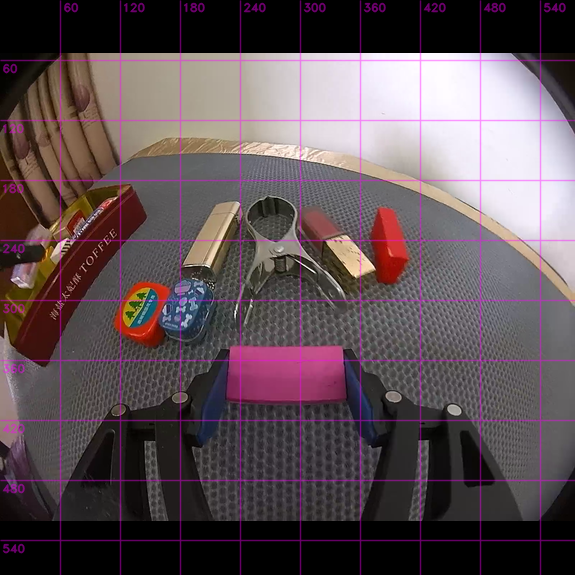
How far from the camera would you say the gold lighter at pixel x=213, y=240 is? about 0.177 m
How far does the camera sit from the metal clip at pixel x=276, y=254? about 0.162 m
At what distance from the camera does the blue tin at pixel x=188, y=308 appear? about 0.136 m
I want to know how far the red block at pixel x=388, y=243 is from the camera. about 0.156 m
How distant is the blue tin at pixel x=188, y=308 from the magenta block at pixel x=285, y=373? about 0.076 m
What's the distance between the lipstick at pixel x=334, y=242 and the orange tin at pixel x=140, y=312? about 0.156 m
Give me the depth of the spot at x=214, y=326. about 0.150 m
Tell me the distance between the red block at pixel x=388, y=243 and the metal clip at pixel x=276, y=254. about 0.088 m
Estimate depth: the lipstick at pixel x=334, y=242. about 0.166 m
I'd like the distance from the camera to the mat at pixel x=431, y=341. about 0.152 m
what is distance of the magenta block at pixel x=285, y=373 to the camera about 0.105 m
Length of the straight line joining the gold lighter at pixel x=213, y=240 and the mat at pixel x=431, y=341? about 0.201 m
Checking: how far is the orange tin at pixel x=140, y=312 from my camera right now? about 0.137 m
